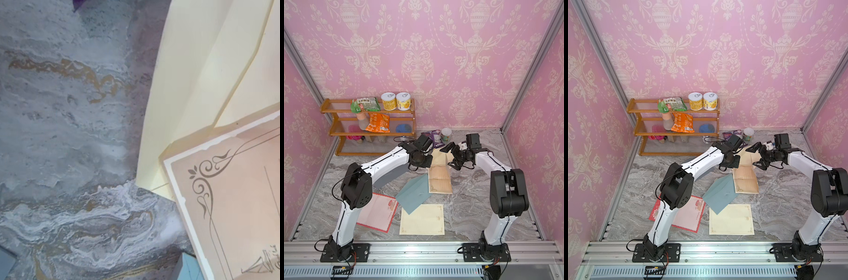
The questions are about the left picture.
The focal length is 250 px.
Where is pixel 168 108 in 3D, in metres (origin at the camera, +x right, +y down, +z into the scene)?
(0.018, -0.017, 0.154)

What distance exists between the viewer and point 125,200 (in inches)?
6.75

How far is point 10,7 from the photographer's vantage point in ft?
0.58

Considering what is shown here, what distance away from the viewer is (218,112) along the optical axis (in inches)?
6.56

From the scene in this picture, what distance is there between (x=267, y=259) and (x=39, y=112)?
0.571 ft

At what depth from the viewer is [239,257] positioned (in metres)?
0.16

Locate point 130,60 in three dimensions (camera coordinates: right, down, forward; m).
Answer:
(-0.004, -0.047, 0.173)

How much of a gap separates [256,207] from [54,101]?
14.6 centimetres

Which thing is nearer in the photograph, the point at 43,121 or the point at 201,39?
the point at 201,39

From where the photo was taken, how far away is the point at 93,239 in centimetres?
17.2

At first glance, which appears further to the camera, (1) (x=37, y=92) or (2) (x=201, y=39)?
(1) (x=37, y=92)

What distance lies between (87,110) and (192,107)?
2.63 inches

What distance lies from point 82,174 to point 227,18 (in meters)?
0.14

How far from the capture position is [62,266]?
0.17 metres

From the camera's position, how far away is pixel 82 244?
17.2 cm

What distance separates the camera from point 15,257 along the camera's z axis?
0.17 meters

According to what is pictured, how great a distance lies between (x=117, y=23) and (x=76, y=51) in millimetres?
31

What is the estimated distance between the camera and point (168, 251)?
0.17 meters

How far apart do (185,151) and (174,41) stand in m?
0.06

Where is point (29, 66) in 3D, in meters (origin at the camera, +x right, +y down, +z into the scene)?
(-0.063, -0.041, 0.176)
